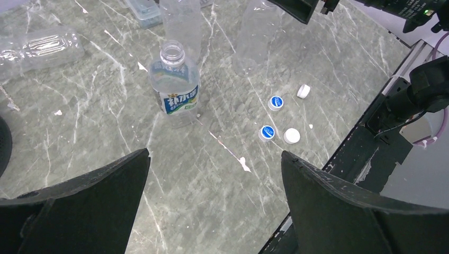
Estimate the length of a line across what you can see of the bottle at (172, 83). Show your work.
Physical span ≈ 6.7 cm
Endpoints: (153, 90), (199, 75)
Apparent span = √((199 − 153)² + (90 − 75)²) = 48 px
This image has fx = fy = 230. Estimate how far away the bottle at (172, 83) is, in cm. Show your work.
Distance from the camera = focal length × physical span ÷ apparent span = 230 × 6.7 ÷ 48 = 32.1 cm
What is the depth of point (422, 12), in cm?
27.5
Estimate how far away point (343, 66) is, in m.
0.58
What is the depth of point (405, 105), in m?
0.49
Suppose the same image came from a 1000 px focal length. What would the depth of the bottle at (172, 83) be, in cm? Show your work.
Distance from the camera = focal length × physical span ÷ apparent span = 1000 × 6.7 ÷ 48 = 139.6 cm
